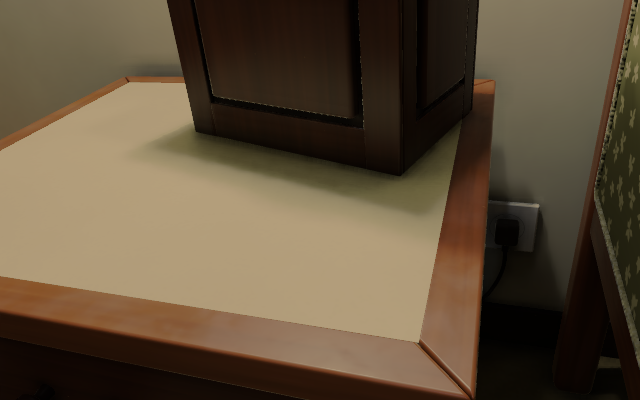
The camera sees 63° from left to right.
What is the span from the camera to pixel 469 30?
0.516 metres

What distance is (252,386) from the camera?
0.991ft

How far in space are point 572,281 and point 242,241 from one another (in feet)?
1.721

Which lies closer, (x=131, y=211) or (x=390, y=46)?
(x=390, y=46)

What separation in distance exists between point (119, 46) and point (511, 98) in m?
0.613

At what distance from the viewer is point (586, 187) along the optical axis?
73.1 centimetres

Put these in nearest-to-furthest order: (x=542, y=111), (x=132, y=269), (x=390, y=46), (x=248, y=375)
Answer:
(x=248, y=375)
(x=132, y=269)
(x=390, y=46)
(x=542, y=111)

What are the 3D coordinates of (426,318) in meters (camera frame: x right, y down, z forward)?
(0.062, 0.070, 0.304)

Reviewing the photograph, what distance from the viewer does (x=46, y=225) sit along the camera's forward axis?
1.438ft

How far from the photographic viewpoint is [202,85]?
549 mm

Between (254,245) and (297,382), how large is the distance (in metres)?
0.124

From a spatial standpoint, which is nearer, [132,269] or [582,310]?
[132,269]

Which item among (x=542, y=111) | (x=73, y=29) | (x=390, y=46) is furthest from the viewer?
(x=73, y=29)

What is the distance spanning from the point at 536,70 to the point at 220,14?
41.9cm

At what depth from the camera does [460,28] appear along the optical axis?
48.5 cm

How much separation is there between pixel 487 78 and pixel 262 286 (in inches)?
19.38

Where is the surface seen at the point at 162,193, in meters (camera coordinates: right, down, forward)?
(-0.143, -0.006, 0.470)

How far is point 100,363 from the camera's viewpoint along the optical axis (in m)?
0.367

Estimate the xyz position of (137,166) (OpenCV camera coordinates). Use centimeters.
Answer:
(-18.5, -3.4, 52.6)

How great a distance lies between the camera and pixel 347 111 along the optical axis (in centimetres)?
45.1

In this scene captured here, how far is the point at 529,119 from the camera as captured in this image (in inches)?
27.83

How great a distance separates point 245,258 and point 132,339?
0.094 m

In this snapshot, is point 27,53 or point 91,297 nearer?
point 91,297
